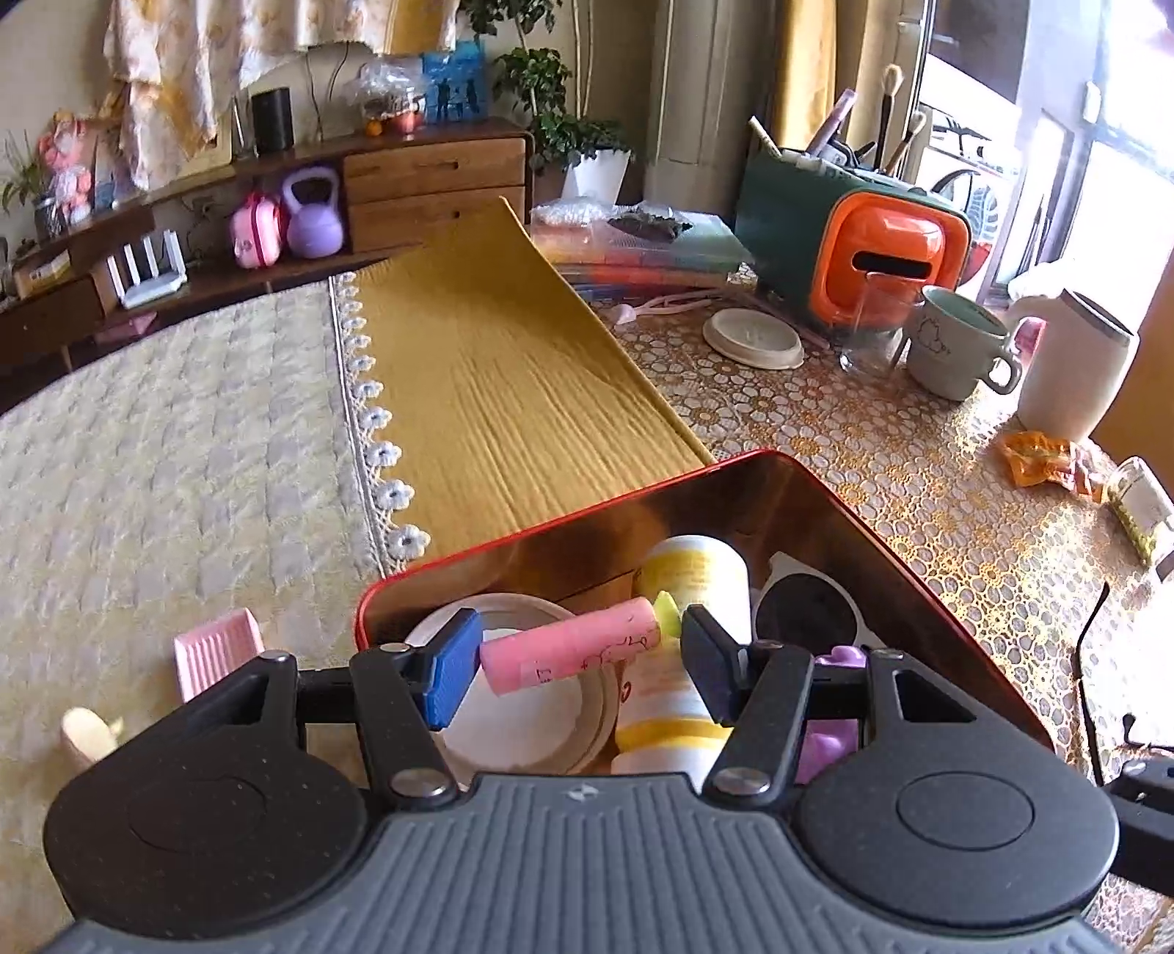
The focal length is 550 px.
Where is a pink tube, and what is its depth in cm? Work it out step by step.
Pixel: (573, 649)
Edges: (562, 621), (577, 674)
Size in pixels = √((577 − 562)² + (674 − 621)²) = 55 px
Real size ≈ 1.5 cm
Distance = focal length × real size / size in pixels = 550 × 1.5 / 55 = 15.0 cm
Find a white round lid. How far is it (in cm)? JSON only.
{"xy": [529, 712], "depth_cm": 16.8}
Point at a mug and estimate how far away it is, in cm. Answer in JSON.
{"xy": [954, 344], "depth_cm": 34.6}
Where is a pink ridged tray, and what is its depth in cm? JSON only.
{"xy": [217, 649], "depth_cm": 19.3}
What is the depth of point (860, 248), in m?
0.368
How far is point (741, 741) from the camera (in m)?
0.069
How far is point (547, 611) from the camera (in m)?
0.192
